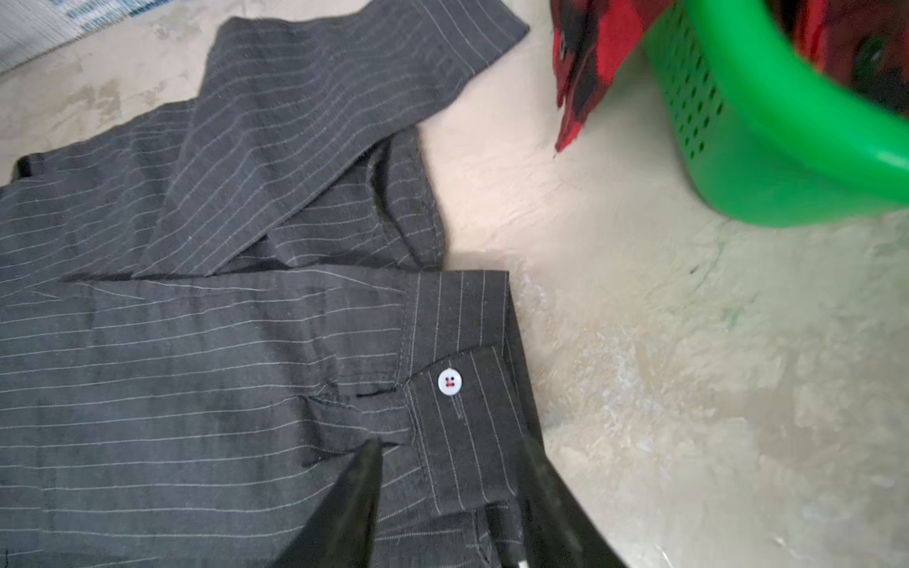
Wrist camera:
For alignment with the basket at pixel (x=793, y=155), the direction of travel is right.
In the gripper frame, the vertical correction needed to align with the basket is 78 mm up.
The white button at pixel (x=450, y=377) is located 52 mm from the end effector's fingertips.
